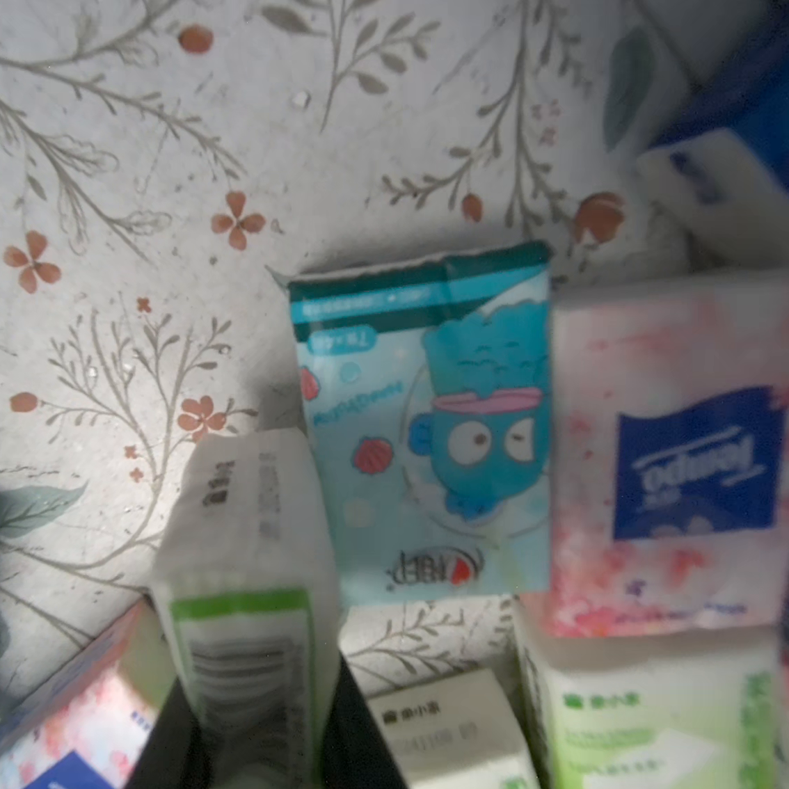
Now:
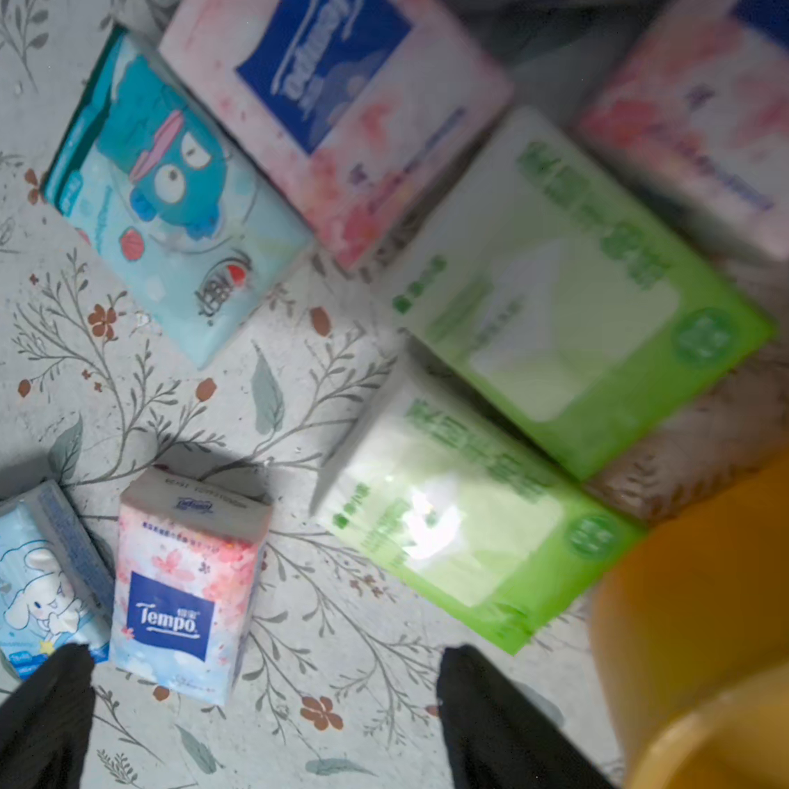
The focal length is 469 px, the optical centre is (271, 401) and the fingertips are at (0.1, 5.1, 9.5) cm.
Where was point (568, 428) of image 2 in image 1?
out of view
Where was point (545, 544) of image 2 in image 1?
out of view
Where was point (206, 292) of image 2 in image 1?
[414, 561]
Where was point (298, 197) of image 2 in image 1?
[569, 557]
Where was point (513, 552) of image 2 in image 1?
out of view
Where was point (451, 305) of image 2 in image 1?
[611, 732]
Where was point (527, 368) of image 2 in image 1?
out of view
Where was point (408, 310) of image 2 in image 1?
[575, 709]
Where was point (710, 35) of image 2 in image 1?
out of view
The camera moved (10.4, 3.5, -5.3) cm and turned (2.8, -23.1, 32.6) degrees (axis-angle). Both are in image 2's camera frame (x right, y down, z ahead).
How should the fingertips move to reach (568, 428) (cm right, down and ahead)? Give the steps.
Same point in image 1: out of view, so can't triangulate
Estimated depth ≈ 12.0 cm
Right of the camera = (x - centre x) * depth / focal length = (568 - 271) * 12.0 / 469 = 7.6 cm
Down from the camera = (y - centre y) * depth / focal length = (428 - 401) * 12.0 / 469 = 0.7 cm
From the fingertips = (right, down, depth) - fingertips = (7.6, 0.7, 12.0) - (0.1, 5.1, 9.5) = (7.5, -4.4, 2.5) cm
Would closing now pinch that exact spot? no
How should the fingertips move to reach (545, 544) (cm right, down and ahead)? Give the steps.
Same point in image 1: out of view, so can't triangulate
Estimated depth ≈ 12.9 cm
Right of the camera ≈ 7.6 cm
Down from the camera ≈ 3.7 cm
From the fingertips = (right, down, depth) - fingertips = (7.6, 3.7, 12.9) - (0.1, 5.1, 9.5) = (7.5, -1.4, 3.4) cm
Would closing now pinch that exact spot? no
